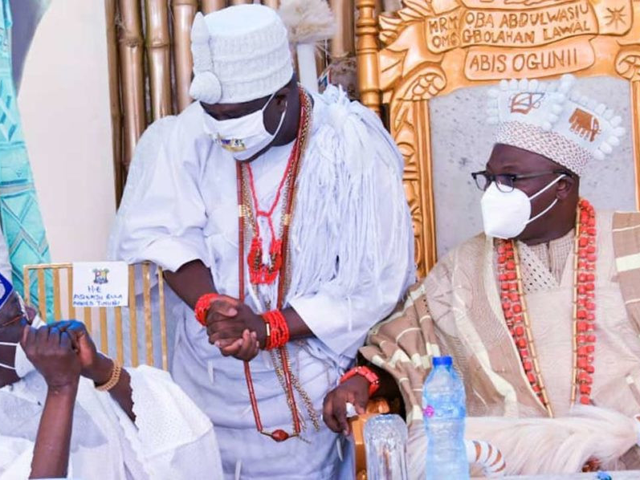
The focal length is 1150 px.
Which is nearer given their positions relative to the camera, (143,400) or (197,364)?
(143,400)

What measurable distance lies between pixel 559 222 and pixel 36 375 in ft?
5.67

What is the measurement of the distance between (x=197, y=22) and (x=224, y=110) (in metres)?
0.27

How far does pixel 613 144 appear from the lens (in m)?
3.60

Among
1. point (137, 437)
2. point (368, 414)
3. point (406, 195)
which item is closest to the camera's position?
point (137, 437)

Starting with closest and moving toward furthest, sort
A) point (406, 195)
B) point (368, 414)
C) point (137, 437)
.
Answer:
point (137, 437) < point (368, 414) < point (406, 195)

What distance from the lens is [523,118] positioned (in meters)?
3.57

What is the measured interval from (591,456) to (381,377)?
2.53 ft

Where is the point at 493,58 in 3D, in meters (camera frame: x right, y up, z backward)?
(0.65, 0.68, -4.30)

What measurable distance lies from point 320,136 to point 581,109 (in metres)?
0.81

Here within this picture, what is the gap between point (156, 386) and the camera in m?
2.80

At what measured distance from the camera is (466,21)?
4315 mm

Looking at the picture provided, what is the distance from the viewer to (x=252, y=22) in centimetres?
343

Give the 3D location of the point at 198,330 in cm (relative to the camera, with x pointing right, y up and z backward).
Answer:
(-39, -29, -368)

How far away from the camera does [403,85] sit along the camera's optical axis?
433 cm

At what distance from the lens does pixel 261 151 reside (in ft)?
11.9

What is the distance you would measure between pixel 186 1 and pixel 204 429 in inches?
99.3

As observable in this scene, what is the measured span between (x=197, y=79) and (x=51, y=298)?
1.33 metres

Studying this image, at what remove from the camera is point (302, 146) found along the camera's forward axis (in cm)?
362

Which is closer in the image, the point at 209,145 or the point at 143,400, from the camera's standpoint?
the point at 143,400

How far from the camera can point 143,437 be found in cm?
273

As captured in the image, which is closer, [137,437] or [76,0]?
[137,437]

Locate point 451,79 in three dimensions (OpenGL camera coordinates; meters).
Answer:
(0.49, 0.60, -4.33)
